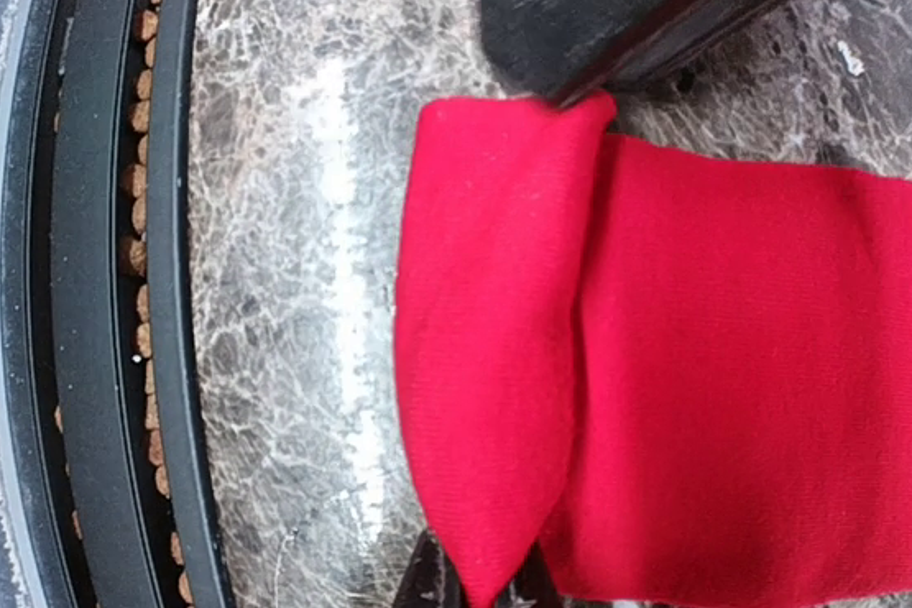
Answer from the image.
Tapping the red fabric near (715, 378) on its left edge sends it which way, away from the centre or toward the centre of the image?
away from the centre
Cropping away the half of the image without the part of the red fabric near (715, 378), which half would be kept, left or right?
right
